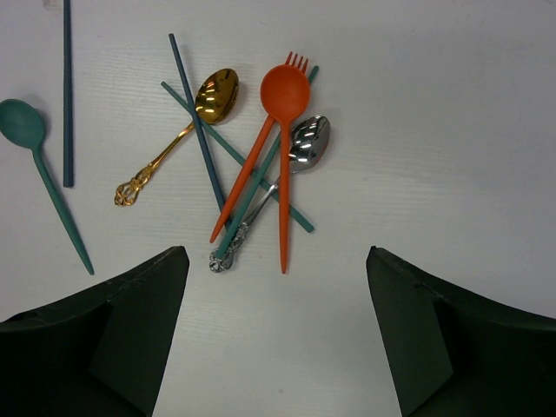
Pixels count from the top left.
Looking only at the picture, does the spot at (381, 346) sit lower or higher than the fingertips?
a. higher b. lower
b
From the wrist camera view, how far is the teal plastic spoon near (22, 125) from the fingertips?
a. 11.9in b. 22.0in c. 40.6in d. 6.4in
a
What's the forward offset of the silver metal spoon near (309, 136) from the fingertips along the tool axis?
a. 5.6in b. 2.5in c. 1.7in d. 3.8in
a
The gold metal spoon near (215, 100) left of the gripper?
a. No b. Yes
b
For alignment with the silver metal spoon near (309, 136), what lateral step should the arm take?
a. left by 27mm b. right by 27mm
b
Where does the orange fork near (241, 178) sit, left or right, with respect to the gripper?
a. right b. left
b
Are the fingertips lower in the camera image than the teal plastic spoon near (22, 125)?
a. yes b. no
a
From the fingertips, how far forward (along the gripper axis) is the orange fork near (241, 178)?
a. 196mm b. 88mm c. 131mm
c
